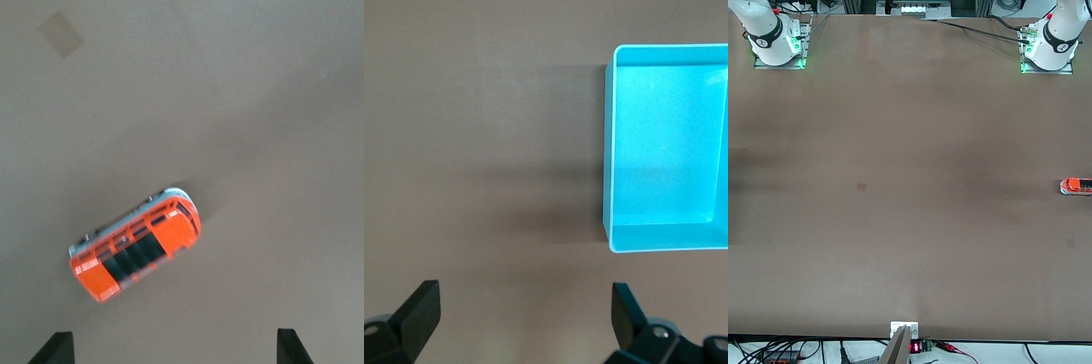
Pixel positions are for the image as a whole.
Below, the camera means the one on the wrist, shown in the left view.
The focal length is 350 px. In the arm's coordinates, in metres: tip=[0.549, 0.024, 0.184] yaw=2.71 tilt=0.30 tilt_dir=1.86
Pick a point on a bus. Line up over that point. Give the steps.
Bus: at (135, 254)
Where the gripper would land: (154, 232)
Gap right in the image ≈ -0.017 m
Gap up in the image ≈ -0.019 m
Image right, in the arm's axes = (cos(yaw), sin(yaw)) = (cos(2.71), sin(2.71)) = (-0.908, 0.418)
Image up, in the arm's axes = (-sin(yaw), cos(yaw)) = (-0.418, -0.908)
Move = gap right × image right + gap up × image up = -0.017 × (-0.908, 0.418) + (-0.019) × (-0.418, -0.908) = (0.023, 0.010) m
New position = tip + move = (0.549, 0.024) + (0.023, 0.010) = (0.572, 0.034) m
Distance to move = √(0.023² + 0.010²) = 0.025 m
Already lined up (within 0.02 m)? 0.025 ≥ 0.02, so no
